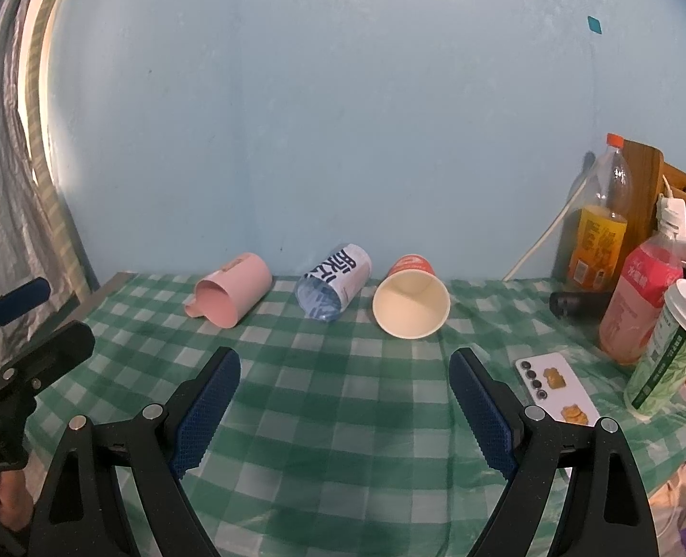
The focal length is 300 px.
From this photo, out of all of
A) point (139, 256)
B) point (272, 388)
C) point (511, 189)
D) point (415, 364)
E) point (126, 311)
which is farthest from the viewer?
point (139, 256)

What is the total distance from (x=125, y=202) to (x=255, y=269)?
344mm

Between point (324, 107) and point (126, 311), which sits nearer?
point (324, 107)

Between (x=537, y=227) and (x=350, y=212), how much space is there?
0.997ft

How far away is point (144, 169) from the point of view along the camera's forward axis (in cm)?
41.7

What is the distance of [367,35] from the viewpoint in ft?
0.959

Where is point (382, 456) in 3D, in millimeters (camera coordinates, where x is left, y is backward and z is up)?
(-32, -213, -149)

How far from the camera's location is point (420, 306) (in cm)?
37.1

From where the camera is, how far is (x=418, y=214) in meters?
0.414

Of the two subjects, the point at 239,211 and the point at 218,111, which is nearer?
the point at 218,111

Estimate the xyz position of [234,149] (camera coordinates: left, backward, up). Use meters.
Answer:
(0.164, -0.392, 0.193)

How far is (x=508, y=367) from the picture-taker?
278 mm

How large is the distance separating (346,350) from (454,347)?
0.126 metres

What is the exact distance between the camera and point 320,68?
0.323 metres

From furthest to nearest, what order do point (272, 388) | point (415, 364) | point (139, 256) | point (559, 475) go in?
1. point (139, 256)
2. point (415, 364)
3. point (272, 388)
4. point (559, 475)

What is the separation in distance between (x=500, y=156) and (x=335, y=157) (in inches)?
9.40

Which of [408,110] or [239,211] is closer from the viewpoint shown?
[408,110]

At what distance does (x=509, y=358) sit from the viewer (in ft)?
0.947

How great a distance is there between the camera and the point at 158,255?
0.502m

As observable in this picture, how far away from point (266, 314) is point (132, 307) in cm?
25.7

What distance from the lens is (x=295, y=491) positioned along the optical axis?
7.30 inches

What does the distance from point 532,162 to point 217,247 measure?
528 mm

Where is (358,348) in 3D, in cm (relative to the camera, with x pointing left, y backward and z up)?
(-1.7, -33.2, -8.0)
